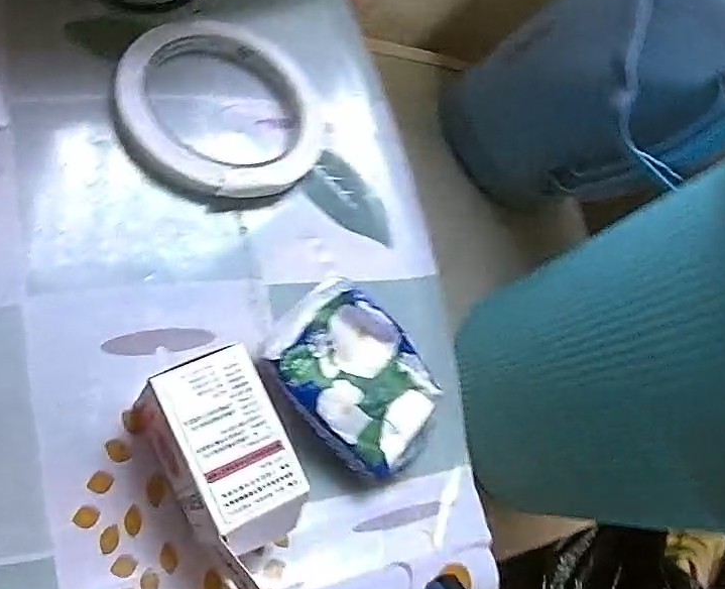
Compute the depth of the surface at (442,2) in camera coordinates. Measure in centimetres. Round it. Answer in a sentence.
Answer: Looking through the camera, the surface at (442,2) is about 59 cm away.
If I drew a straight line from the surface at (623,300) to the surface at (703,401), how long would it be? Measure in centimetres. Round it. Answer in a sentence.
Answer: Going straight from the surface at (623,300) to the surface at (703,401) covers 8 cm.
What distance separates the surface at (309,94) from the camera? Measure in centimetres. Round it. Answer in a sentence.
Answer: The surface at (309,94) lies at roughly 31 cm from the camera.
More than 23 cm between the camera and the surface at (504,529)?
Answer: yep
